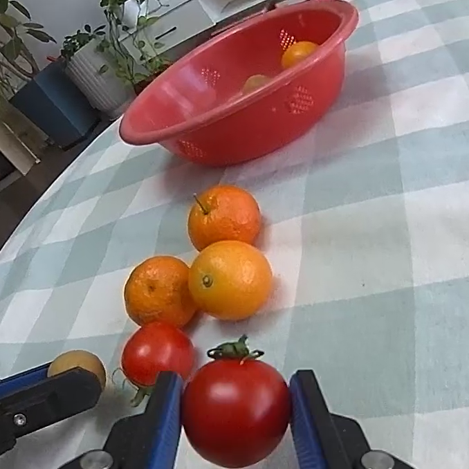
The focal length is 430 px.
Which of the red colander located at <265, 115> or the orange located at <230, 274> is the shorter distance from the camera?
The orange.
Which of the tangerine located at <226, 212> or the red tomato located at <157, 346> is the shorter distance from the camera?
The red tomato.
For my lab report, what is the width of the orange located at <230, 274>? I need it in centimetres. Round it.
3 cm.
How long would a straight line from the tangerine located at <226, 212> to the red colander located at <265, 115> be? I need it in centimetres. Round it.
7 cm.
